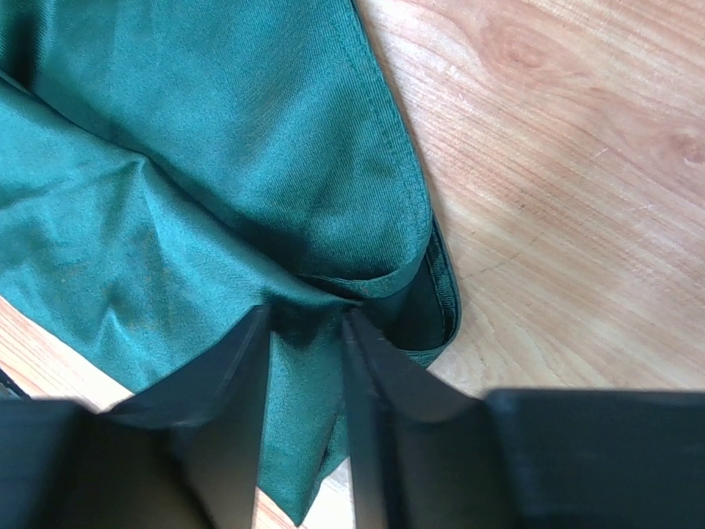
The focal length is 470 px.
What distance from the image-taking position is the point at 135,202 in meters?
0.17

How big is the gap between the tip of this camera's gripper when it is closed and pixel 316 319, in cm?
0.4

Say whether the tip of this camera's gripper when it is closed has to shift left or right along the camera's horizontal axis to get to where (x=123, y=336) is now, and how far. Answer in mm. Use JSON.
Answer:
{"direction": "left", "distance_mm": 72}

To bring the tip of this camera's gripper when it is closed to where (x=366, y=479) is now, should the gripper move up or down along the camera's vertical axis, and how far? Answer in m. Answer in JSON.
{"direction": "down", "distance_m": 0.020}

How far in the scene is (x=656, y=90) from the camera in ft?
0.40

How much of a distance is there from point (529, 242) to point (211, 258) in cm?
9.8

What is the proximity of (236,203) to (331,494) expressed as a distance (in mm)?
124

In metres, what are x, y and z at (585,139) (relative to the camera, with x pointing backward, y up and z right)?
(-0.131, 0.033, 0.061)

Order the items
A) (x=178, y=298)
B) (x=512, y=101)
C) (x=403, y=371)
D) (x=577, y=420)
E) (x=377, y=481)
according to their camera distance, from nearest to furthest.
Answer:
(x=577, y=420) < (x=377, y=481) < (x=403, y=371) < (x=512, y=101) < (x=178, y=298)

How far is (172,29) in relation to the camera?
15.6 cm

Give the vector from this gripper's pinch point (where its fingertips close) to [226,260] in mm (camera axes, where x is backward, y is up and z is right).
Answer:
(-2, 18, -25)

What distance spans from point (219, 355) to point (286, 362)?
2.09 inches

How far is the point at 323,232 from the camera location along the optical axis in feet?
0.51

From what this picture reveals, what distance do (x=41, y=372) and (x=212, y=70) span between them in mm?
197

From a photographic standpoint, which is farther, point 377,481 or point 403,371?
point 403,371

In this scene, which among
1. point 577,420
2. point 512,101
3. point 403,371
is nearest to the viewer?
point 577,420

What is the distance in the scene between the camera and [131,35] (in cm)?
16.2

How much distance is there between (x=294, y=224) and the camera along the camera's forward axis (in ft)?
0.51

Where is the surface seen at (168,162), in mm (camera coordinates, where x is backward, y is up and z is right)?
(-167, 38, -68)

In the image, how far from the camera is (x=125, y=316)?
172mm

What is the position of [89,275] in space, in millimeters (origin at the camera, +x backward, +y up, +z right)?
(-177, -5, -104)

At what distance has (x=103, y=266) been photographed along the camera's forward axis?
17.5cm

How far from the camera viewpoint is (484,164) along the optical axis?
14.1 centimetres

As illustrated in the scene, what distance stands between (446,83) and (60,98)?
147 millimetres

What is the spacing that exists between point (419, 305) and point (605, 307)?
0.05 metres

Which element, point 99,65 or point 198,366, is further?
point 99,65

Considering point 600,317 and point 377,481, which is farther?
point 600,317
